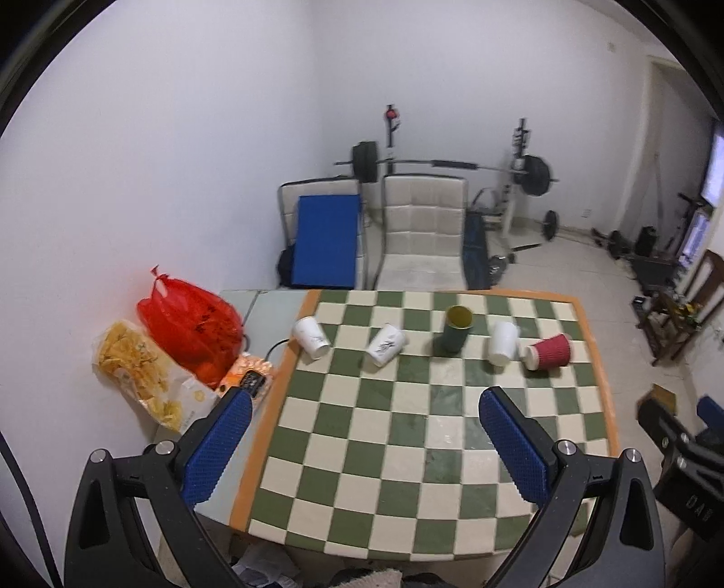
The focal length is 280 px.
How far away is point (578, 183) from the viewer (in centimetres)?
187.8

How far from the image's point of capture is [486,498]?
0.401 m

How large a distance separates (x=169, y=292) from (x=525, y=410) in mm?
857

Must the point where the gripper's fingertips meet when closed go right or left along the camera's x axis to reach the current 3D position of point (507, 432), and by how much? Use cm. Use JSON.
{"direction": "right", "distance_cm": 5.3}

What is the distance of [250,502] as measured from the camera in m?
0.419

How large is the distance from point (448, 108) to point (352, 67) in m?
0.807

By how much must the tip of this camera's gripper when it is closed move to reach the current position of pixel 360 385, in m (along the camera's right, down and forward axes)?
(-0.009, 0.146, 0.473)

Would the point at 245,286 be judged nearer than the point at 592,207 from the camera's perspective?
Yes

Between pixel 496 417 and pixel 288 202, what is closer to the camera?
pixel 496 417

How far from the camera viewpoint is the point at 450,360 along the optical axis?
0.629 meters

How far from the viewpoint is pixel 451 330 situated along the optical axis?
0.584 m

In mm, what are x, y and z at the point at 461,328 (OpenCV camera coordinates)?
(208, 49, 568)

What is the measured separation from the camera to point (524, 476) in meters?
0.068

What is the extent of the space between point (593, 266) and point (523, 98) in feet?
5.317

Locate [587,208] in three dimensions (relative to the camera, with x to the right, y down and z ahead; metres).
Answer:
(2.295, -0.997, 2.029)

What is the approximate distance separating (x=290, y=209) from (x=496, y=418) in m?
1.363

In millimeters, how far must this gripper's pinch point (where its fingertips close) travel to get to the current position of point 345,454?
454

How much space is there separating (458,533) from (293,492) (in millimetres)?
329

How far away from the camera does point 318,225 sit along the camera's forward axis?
4.020 feet

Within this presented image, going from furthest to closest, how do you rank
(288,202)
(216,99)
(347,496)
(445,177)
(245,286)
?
(288,202)
(445,177)
(245,286)
(216,99)
(347,496)

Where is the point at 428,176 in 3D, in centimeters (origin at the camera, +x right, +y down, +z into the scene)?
(29.4, -59.3, 115.8)

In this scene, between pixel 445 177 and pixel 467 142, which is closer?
pixel 445 177

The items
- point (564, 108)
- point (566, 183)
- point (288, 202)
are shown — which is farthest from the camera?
point (566, 183)

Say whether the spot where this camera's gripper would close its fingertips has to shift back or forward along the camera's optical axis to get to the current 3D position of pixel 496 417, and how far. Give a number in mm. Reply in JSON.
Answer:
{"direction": "back", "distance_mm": 34}

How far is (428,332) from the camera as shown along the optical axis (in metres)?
0.692

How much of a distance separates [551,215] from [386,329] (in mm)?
2428

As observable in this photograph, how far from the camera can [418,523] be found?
387 mm
